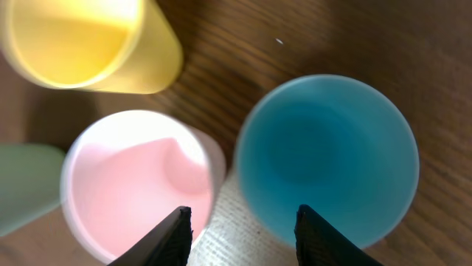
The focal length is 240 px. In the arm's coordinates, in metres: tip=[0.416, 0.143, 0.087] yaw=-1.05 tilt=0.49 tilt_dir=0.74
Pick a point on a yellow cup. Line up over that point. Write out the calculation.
Yellow cup: at (97, 45)
Going straight down, the gripper lands at: (250, 178)
Gap right in the image ≈ -0.104 m
Gap up in the image ≈ 0.096 m
Image right, in the arm's axes = (cos(yaw), sin(yaw)) = (cos(-1.05), sin(-1.05)) = (0.498, -0.867)
Image up, in the arm's axes = (-sin(yaw), cos(yaw)) = (0.867, 0.498)
Move = gap right × image right + gap up × image up = -0.104 × (0.498, -0.867) + 0.096 × (0.867, 0.498) = (0.031, 0.138) m
New position = tip + move = (0.416, 0.143) + (0.031, 0.138) = (0.447, 0.281) m
Length of the move = √(0.031² + 0.138²) = 0.141 m
Lined up before the move (within 0.02 m)? 0.141 ≥ 0.02, so no
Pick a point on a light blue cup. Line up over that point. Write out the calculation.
Light blue cup: at (327, 150)
Going straight down, the gripper lands at: (250, 178)
Gap right in the image ≈ 0.057 m
Gap up in the image ≈ 0.024 m
Image right, in the arm's axes = (cos(yaw), sin(yaw)) = (cos(-1.05), sin(-1.05)) = (0.498, -0.867)
Image up, in the arm's axes = (-sin(yaw), cos(yaw)) = (0.867, 0.498)
Move = gap right × image right + gap up × image up = 0.057 × (0.498, -0.867) + 0.024 × (0.867, 0.498) = (0.049, -0.037) m
New position = tip + move = (0.416, 0.143) + (0.049, -0.037) = (0.465, 0.106) m
Length of the move = √(0.049² + (-0.037)²) = 0.061 m
Lined up before the move (within 0.02 m)? 0.061 ≥ 0.02, so no
